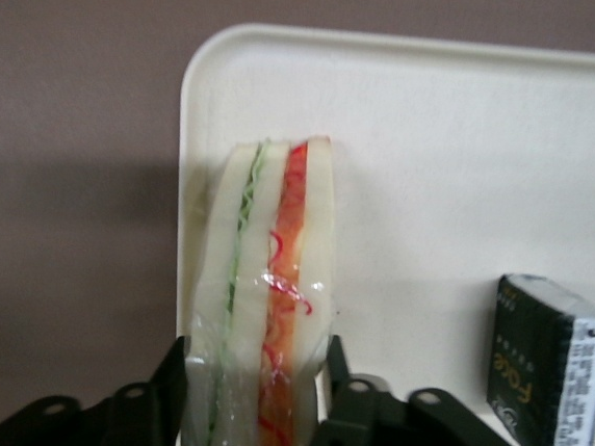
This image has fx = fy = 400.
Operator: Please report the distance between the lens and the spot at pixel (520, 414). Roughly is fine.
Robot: 0.18 m
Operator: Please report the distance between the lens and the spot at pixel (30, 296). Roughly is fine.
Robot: 0.22 m
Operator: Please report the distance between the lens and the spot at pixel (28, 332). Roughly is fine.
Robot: 0.22 m
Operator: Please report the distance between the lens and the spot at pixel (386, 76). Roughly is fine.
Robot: 0.20 m
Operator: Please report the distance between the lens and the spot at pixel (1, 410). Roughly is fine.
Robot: 0.23 m
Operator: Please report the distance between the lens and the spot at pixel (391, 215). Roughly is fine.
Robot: 0.21 m
